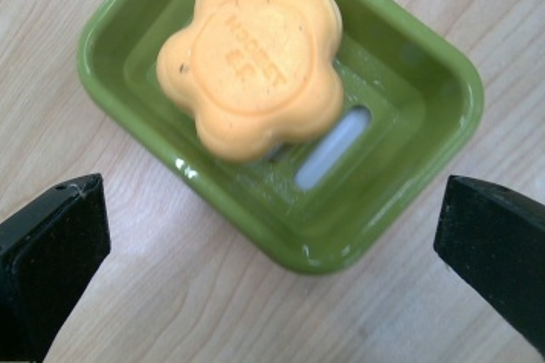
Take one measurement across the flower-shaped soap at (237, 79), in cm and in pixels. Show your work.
True span ≈ 5.9 cm
Opposite edges: (159, 79), (339, 79)
Apparent span = 339 - 159 = 180 px
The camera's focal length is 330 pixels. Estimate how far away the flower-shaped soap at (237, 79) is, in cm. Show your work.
Distance from the camera = focal length × true span / apparent span = 330 × 5.9 / 180 = 10.8 cm
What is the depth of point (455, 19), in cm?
14.0
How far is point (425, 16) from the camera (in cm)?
14.1
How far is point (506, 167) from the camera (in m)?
0.139
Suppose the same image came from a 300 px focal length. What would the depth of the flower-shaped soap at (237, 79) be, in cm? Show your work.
Distance from the camera = focal length × true span / apparent span = 300 × 5.9 / 180 = 9.8 cm
